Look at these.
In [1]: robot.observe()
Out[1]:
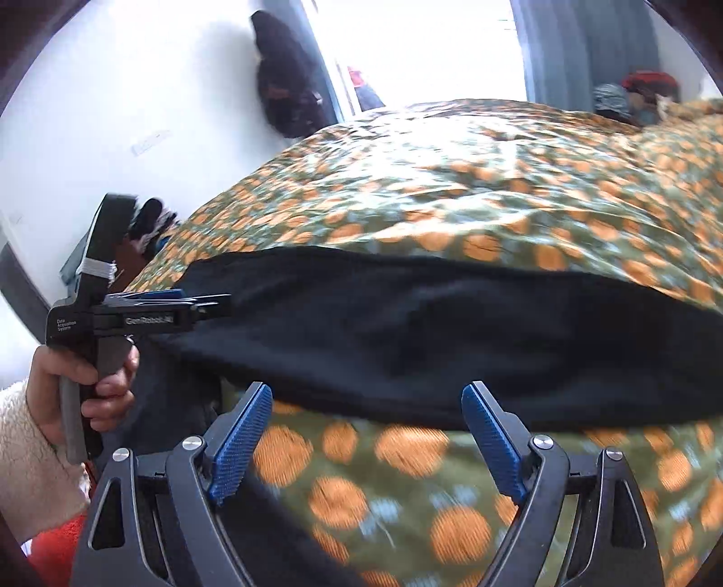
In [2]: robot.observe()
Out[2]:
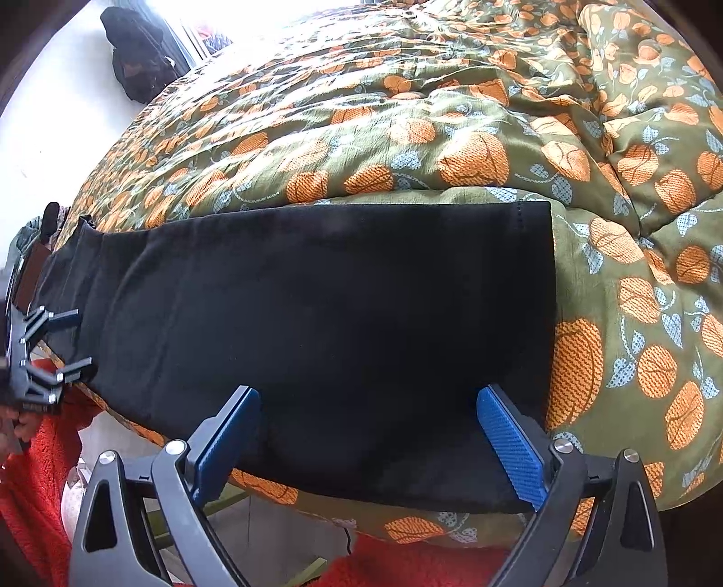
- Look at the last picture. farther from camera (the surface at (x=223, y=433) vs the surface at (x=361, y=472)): the surface at (x=361, y=472)
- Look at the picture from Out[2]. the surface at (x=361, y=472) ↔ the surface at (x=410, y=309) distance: 3 in
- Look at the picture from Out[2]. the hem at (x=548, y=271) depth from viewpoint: 4 in
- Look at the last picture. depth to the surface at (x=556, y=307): 4 in
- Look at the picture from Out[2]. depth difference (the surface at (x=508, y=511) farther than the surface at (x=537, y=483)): 1 in
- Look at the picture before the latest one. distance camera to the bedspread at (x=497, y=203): 15 in
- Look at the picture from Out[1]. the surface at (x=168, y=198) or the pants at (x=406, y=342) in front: the pants at (x=406, y=342)
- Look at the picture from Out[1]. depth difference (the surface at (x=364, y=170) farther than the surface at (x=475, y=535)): 18 in
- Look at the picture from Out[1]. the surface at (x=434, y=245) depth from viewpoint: 12 in
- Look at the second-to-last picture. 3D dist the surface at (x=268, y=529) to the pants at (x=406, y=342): 7 in
